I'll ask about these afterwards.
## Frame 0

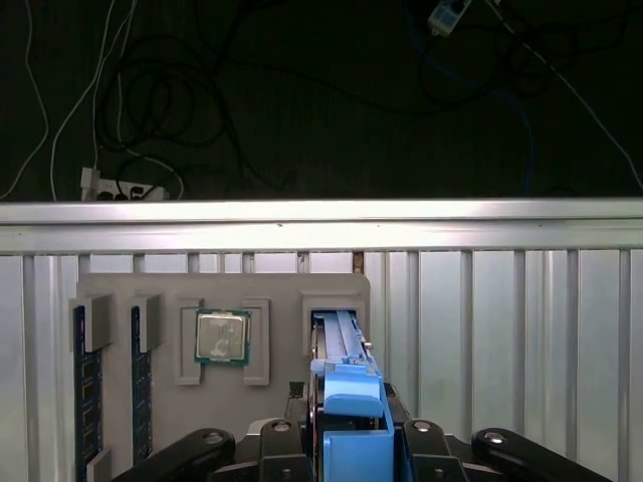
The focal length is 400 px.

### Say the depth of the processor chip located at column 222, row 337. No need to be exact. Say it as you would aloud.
eleven inches

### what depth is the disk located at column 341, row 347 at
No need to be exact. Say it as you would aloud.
seven inches

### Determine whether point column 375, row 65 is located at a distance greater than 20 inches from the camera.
yes

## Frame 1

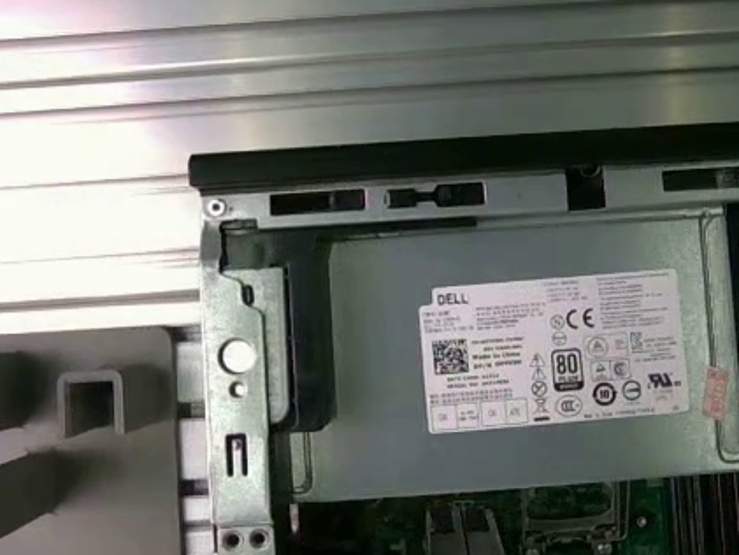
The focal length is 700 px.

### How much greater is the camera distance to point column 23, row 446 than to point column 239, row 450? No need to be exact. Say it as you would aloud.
seven inches

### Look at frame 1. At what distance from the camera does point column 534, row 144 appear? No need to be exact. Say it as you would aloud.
eight inches

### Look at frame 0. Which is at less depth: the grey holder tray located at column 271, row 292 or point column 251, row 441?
point column 251, row 441

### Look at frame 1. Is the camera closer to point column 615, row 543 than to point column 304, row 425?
no

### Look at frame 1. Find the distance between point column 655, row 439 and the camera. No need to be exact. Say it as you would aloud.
eight inches

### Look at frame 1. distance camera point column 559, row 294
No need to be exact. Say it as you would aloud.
eight inches

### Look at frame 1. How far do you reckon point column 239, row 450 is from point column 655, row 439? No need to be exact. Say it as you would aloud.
five inches

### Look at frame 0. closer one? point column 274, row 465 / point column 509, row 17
point column 274, row 465

